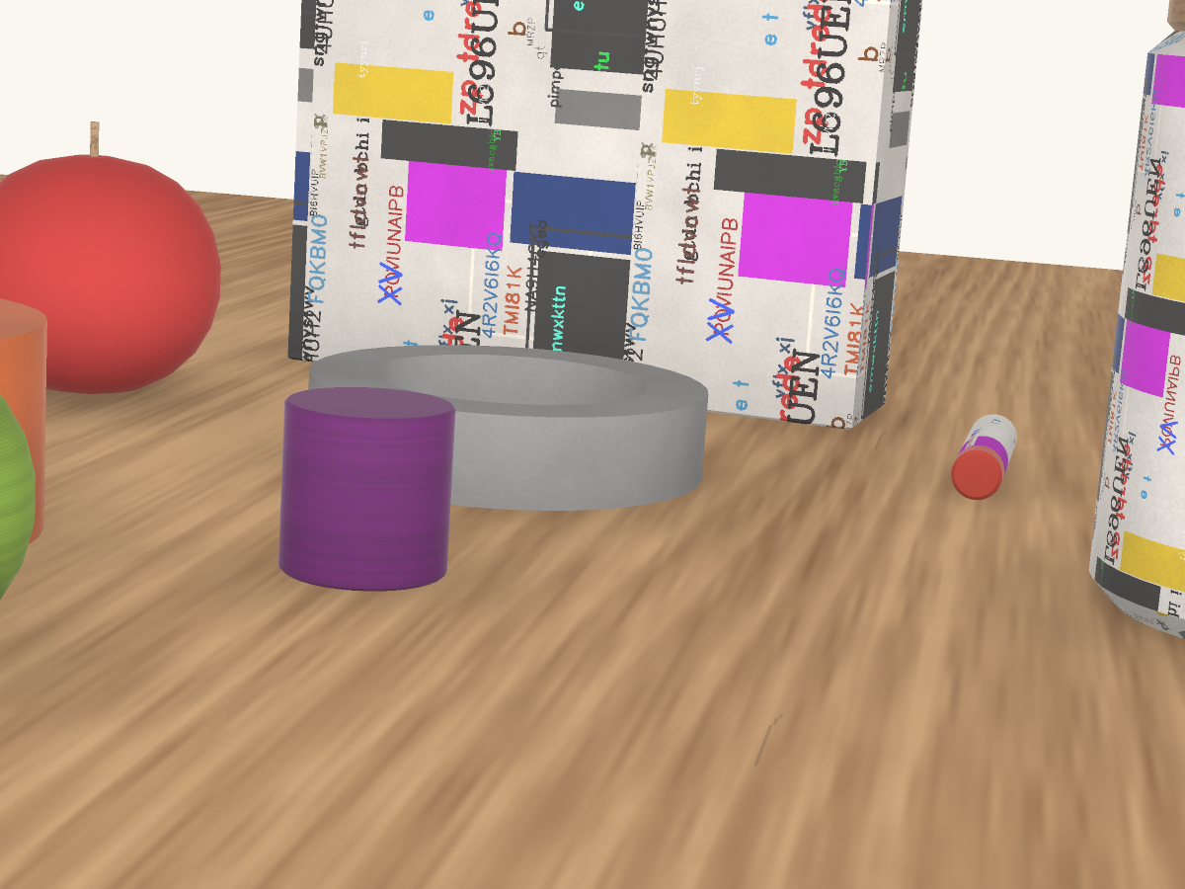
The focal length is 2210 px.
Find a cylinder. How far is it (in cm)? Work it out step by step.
Location: (365, 488)
Opposite edges: (282, 484), (450, 493)
Size in the image = sqrt((450 - 282)^2 + (493 - 484)^2) = 168 px
Physical size: about 3.6 cm
Depth = focal length * physical size / size in the image = 2210 * 3.6 / 168 = 47.4 cm
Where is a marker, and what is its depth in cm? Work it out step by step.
Location: (984, 457)
Opposite edges: (962, 445), (1006, 468)
Size in the image = sqrt((1006 - 962)^2 + (468 - 445)^2) = 50 px
Physical size: about 1.3 cm
Depth = focal length * physical size / size in the image = 2210 * 1.3 / 50 = 57.5 cm
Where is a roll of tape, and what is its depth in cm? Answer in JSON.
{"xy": [547, 439], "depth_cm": 55.1}
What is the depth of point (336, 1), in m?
0.723
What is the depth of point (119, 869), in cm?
31.7
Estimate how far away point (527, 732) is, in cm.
38.8
